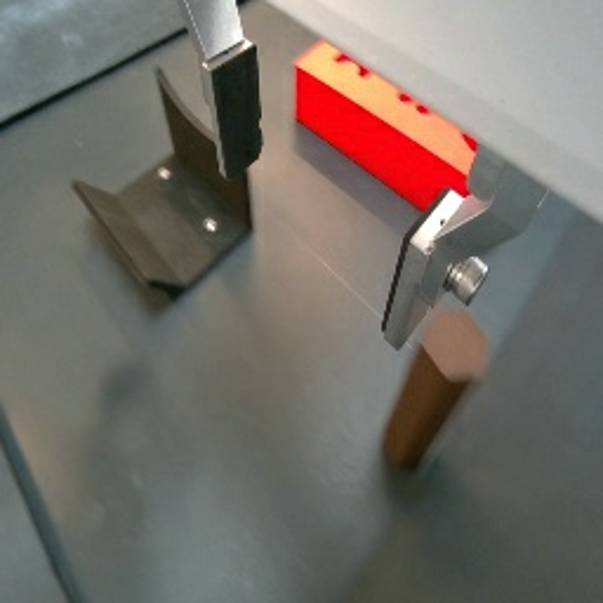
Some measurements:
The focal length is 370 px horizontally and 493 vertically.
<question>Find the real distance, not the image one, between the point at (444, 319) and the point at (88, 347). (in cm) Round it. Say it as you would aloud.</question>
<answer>Twenty-six centimetres.</answer>
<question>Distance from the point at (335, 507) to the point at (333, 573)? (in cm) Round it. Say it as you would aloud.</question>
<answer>Three centimetres.</answer>
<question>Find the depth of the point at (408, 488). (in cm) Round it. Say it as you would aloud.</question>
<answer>Twenty-four centimetres.</answer>
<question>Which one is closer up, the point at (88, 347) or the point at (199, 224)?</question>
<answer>The point at (88, 347).</answer>
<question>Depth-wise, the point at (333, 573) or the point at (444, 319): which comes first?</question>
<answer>The point at (444, 319).</answer>
